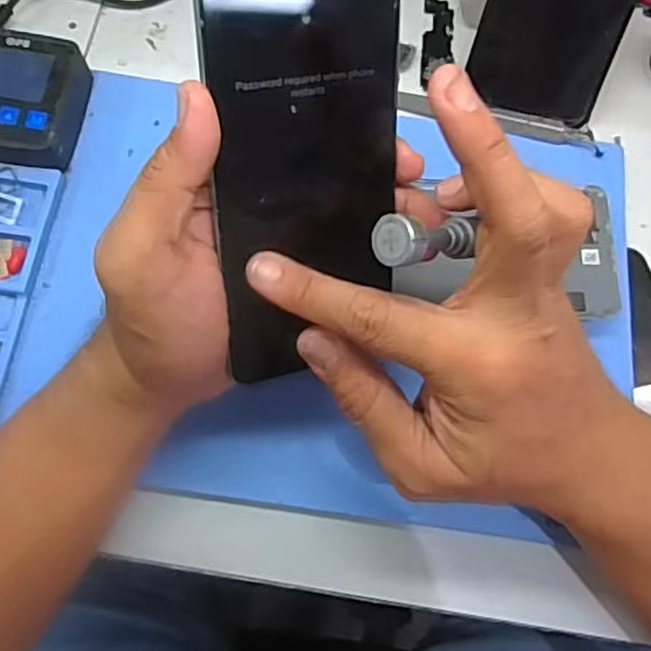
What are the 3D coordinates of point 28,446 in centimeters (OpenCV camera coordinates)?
(-11.8, 4.6, 27.9)

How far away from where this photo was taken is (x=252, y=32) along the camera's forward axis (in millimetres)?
285

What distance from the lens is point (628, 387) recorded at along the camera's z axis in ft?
1.180

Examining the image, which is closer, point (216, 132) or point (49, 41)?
point (216, 132)

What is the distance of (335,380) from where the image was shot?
26.8cm

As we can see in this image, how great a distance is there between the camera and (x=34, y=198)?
14.16 inches

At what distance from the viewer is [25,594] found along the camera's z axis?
288 mm

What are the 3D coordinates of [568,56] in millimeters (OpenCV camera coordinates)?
(139, -155, 379)

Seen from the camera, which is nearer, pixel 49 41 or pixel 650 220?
pixel 49 41

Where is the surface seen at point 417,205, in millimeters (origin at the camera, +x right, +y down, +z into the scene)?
(38, -50, 278)

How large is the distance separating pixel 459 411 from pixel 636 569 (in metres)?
0.104

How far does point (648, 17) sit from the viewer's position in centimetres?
43.1

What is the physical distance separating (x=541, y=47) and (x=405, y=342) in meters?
0.234

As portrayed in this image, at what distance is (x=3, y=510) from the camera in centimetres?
27.8

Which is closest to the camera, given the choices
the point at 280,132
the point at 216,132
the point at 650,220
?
the point at 216,132

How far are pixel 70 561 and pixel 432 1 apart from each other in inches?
14.75

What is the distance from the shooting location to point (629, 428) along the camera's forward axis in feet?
0.925

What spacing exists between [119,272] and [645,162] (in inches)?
12.72

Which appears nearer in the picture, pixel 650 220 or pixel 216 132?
pixel 216 132

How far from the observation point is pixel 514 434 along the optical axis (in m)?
0.255

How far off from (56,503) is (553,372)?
0.650 ft

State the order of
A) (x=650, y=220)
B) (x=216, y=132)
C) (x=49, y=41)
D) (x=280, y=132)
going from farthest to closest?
(x=650, y=220)
(x=49, y=41)
(x=280, y=132)
(x=216, y=132)
